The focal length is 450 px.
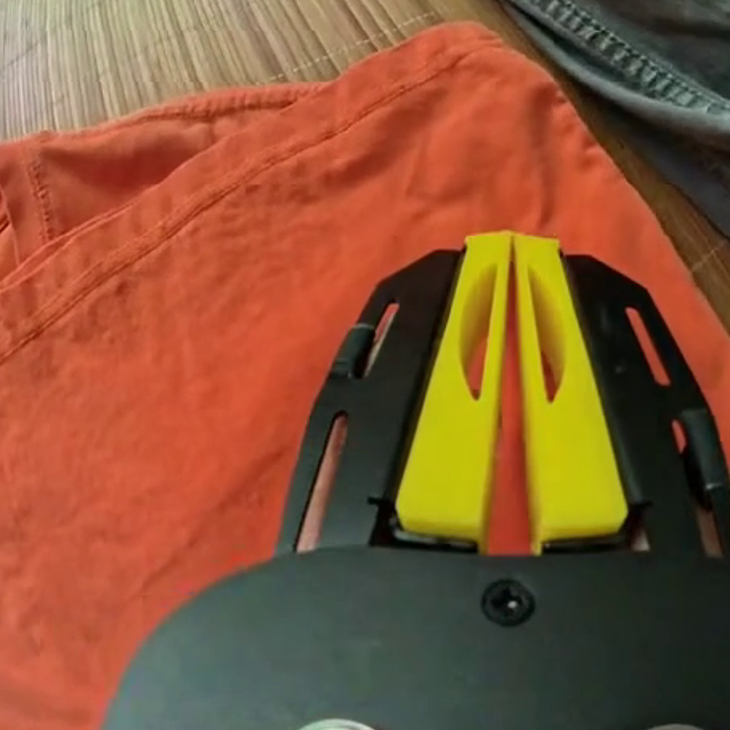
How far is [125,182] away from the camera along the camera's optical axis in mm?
184

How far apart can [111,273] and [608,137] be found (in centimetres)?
23.4

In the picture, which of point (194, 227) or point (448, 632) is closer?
point (448, 632)

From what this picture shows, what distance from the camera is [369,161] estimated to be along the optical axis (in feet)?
0.569

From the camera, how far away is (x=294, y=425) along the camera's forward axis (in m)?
0.171

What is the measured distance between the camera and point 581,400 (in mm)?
76

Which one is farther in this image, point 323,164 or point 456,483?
point 323,164

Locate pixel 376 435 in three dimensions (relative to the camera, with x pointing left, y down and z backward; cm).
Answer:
(-0.2, 1.2, -7.9)

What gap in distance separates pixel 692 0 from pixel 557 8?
0.214 feet

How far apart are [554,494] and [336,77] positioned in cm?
18.6

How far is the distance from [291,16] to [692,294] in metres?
0.239

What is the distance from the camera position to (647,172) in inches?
6.76

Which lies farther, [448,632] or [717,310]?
[717,310]

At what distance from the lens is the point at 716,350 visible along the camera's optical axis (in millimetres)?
155

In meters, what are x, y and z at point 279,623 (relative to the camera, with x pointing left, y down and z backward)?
(0.013, 0.034, -0.057)

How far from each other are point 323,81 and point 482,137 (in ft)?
0.270

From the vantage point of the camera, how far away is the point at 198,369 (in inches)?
6.86

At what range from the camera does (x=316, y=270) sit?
17.4cm

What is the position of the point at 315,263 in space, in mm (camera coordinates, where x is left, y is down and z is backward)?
(20, -38, -174)

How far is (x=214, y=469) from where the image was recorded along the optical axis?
171mm

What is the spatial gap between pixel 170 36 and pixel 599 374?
0.255m
